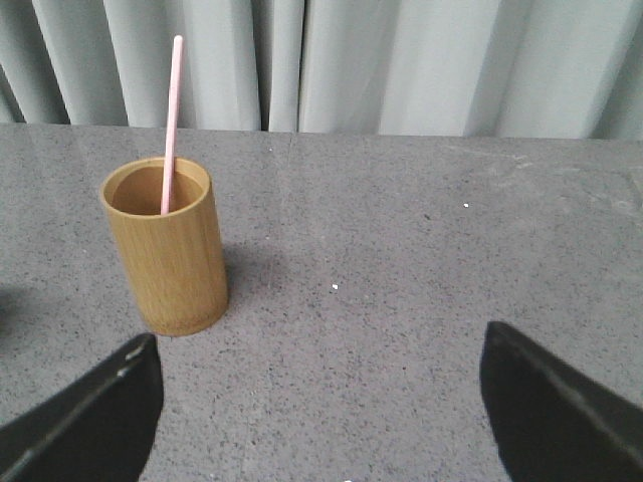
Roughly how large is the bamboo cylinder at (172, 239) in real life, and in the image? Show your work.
Actual size ~ 14.8 cm
Edges: (145, 158), (202, 329)
Size in the image = sqrt((202 - 145)**2 + (329 - 158)**2) = 180 px
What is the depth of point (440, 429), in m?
0.360
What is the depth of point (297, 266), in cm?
49.0
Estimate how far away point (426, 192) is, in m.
0.595
